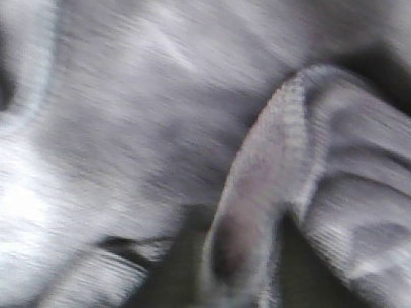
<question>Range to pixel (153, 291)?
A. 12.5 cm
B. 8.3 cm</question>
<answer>B. 8.3 cm</answer>
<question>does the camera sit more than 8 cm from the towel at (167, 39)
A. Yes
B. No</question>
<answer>A. Yes</answer>
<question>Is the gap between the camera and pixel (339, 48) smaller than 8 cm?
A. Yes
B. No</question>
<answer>B. No</answer>
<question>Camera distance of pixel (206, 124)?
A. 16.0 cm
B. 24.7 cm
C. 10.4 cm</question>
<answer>A. 16.0 cm</answer>
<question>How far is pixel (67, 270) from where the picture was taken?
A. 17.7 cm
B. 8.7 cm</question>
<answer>A. 17.7 cm</answer>
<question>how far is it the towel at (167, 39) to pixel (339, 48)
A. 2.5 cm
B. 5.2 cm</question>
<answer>B. 5.2 cm</answer>
